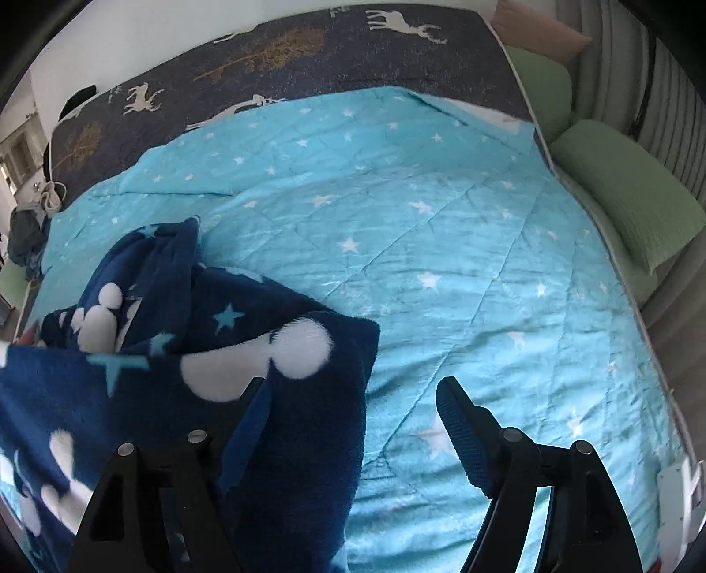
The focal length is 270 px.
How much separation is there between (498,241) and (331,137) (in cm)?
40.3

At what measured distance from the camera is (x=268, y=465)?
0.325 ft

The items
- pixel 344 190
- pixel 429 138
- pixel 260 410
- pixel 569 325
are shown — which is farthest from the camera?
pixel 429 138

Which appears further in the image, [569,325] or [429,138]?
[429,138]

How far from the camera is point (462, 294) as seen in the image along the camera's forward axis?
0.21 m

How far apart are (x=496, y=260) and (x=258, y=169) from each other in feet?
1.51

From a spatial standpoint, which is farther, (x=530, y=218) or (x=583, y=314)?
(x=530, y=218)

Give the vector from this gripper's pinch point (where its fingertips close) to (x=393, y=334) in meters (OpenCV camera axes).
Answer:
(0.026, -0.018, 0.057)

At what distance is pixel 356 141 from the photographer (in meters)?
0.47

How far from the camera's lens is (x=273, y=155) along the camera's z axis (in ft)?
1.54

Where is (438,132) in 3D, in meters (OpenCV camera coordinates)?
(0.184, -0.387, 0.485)

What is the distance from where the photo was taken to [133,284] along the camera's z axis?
0.683 feet

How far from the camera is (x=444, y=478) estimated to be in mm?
127

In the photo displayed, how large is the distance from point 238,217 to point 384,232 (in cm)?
16.9

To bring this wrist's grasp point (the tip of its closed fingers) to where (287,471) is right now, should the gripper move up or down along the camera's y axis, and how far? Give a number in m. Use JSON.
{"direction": "down", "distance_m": 0.034}

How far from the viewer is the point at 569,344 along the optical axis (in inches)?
7.91

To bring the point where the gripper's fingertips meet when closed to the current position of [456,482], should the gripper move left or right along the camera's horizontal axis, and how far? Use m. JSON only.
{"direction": "right", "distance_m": 0.058}

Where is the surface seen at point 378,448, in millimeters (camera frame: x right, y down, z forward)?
(14, 81, 141)

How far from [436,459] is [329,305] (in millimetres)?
130

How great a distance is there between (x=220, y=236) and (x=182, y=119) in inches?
27.16

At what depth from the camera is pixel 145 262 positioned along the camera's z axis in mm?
220

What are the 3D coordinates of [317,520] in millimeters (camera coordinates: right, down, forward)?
(-16, 90, 87)

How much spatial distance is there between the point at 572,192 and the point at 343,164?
1.684 feet

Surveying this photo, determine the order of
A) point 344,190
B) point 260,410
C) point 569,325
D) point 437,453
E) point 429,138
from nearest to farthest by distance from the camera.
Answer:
1. point 260,410
2. point 437,453
3. point 569,325
4. point 344,190
5. point 429,138

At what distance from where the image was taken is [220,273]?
0.634 feet

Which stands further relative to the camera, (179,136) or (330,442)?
(179,136)

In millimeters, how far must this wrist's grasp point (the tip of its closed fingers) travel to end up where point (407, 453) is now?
58
